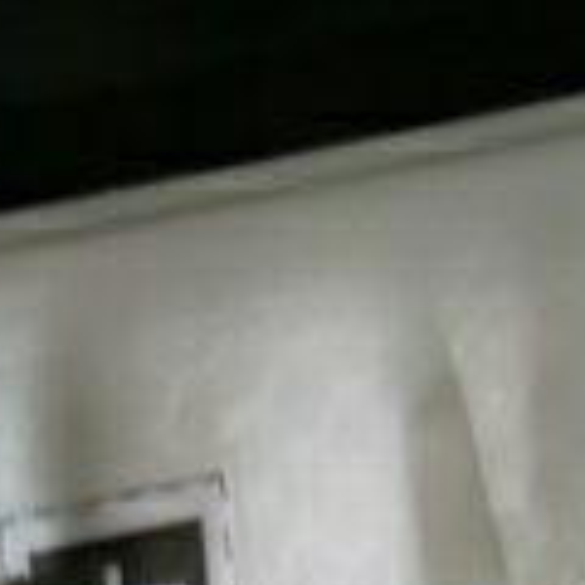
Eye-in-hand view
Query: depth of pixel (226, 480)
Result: 9 centimeters
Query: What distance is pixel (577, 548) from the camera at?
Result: 9 centimeters
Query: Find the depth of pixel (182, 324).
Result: 9 centimeters
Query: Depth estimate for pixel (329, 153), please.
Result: 9 centimeters
